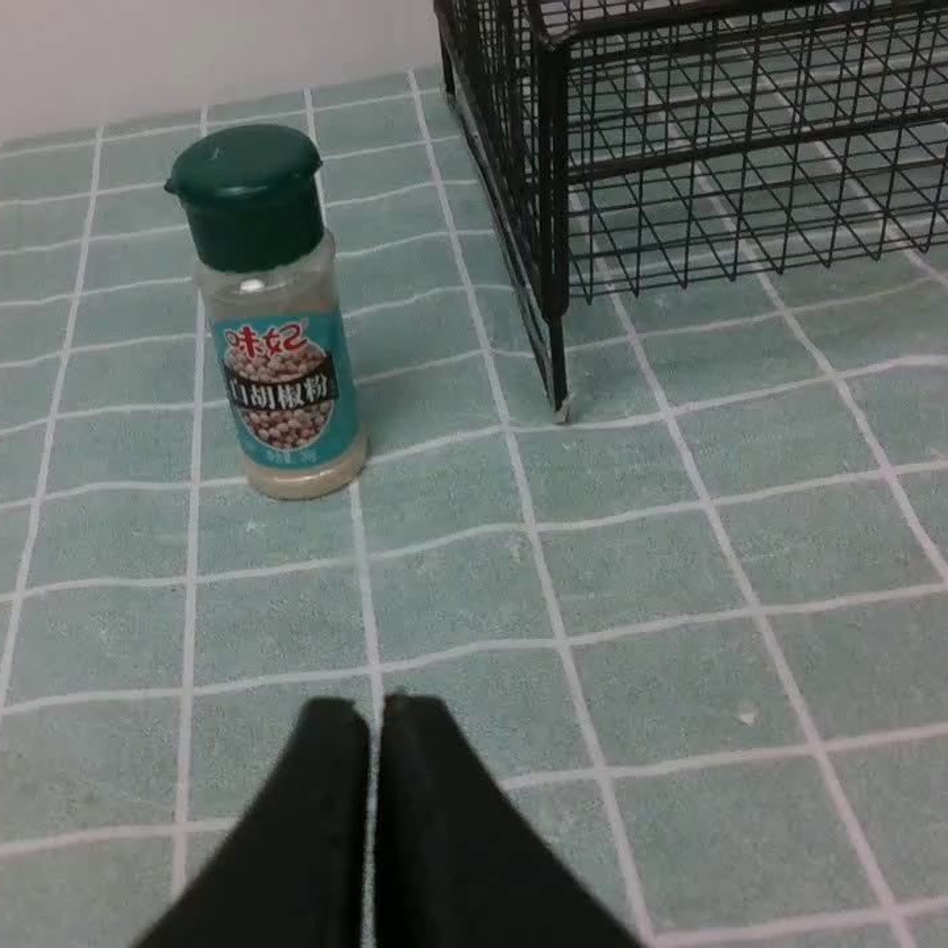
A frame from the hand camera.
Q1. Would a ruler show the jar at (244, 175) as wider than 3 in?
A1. No.

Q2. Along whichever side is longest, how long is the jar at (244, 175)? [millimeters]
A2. 105 mm.

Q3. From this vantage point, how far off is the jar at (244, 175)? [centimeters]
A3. 28.1 cm.

